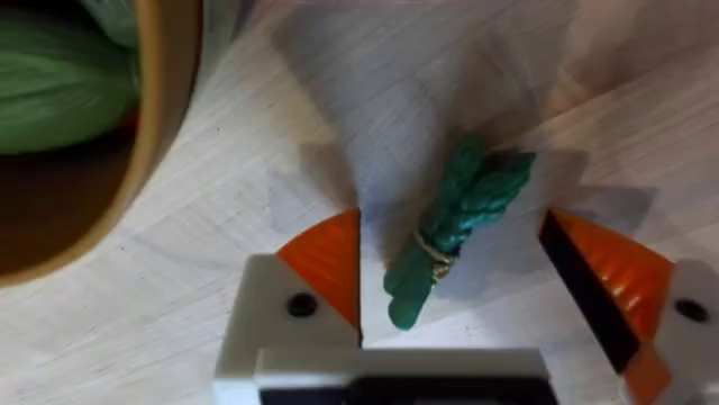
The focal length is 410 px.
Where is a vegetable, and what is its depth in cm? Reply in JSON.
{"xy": [451, 225], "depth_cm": 17.5}
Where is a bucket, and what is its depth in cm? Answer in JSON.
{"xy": [157, 124], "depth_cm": 7.0}
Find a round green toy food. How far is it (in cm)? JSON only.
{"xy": [56, 78], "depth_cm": 9.9}
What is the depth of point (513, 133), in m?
0.172
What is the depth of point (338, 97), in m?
0.166
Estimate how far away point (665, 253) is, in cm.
20.8
